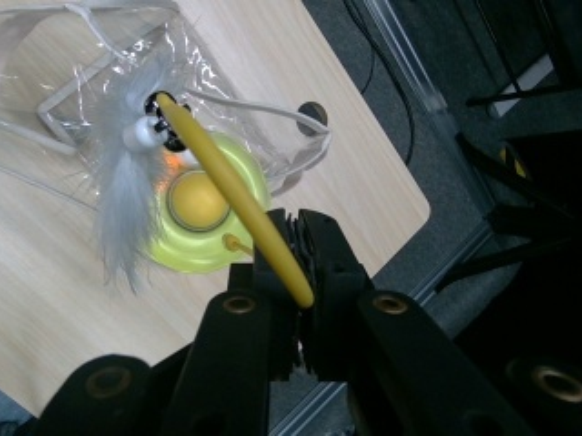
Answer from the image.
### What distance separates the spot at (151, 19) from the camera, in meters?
0.448 m

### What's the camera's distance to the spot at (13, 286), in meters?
0.427 m

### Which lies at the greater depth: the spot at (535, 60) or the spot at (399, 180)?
The spot at (535, 60)

